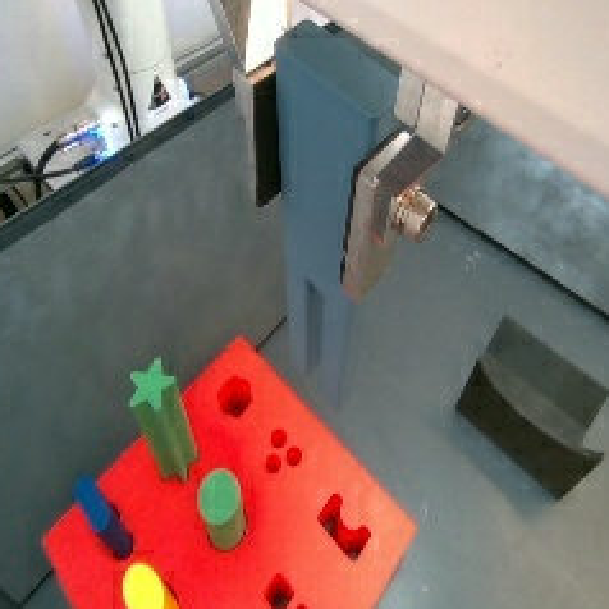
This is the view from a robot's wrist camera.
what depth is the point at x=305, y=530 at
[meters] The depth is 0.345 m.
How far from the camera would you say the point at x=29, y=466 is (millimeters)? About 352 mm from the camera.
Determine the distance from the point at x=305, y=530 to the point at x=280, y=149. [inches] I'd say 10.8 in.
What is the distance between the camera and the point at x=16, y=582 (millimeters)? Close to 344 mm.
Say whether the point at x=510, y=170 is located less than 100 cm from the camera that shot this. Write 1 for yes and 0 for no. 1
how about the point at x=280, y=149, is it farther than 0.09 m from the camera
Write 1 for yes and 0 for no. 1
